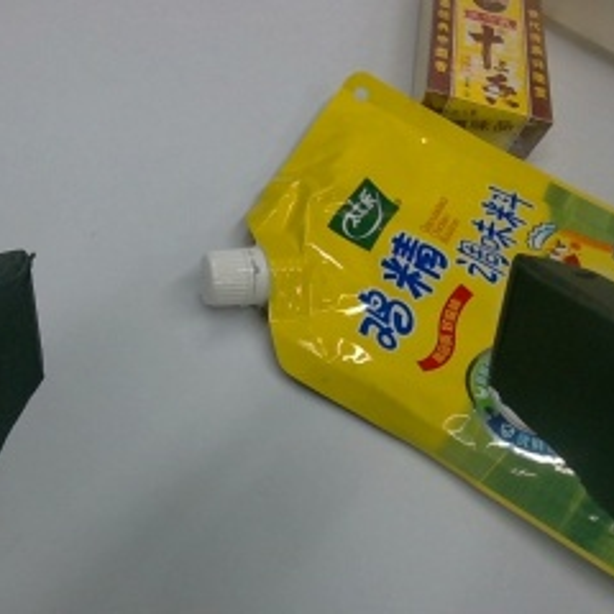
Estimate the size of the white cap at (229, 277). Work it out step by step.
True size ≈ 2.3 cm
Opposite edges: (203, 277), (269, 277)
Size in the image = 269 - 203 = 66 px
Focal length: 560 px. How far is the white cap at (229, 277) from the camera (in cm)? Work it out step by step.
Distance = focal length · true size / size in the image = 560 · 2.3 / 66 = 19.5 cm
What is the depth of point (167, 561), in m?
0.16
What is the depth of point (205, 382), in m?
0.19
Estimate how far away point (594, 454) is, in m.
0.08
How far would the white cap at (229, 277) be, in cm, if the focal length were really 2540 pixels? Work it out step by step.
Distance = focal length · true size / size in the image = 2540 · 2.3 / 66 = 88.5 cm
